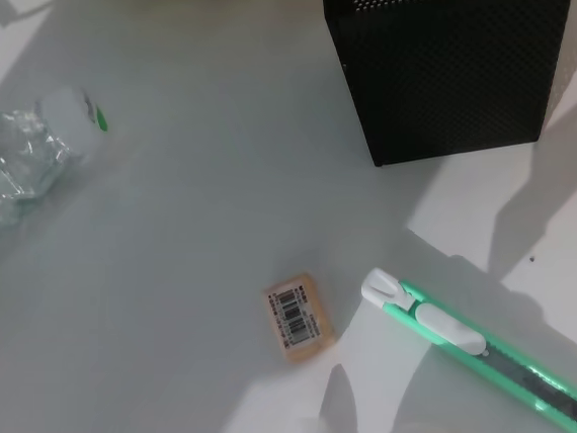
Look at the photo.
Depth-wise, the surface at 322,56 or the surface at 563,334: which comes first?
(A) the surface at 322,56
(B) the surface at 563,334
(B)
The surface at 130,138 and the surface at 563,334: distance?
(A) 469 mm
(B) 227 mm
(B)
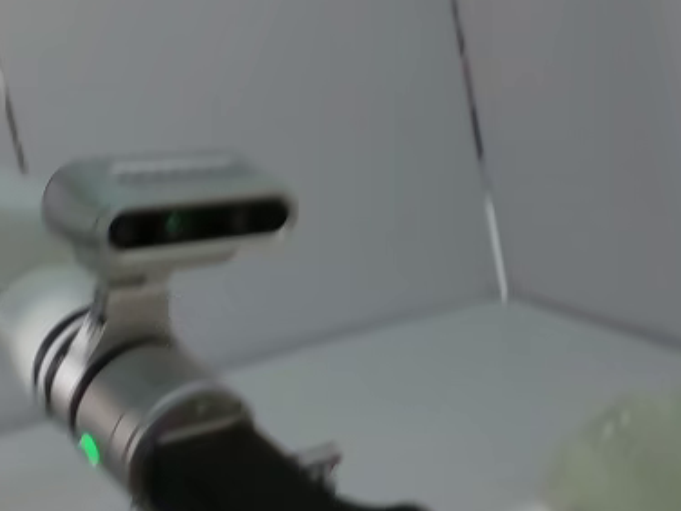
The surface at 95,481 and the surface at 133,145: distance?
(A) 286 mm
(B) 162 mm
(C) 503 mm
(A)
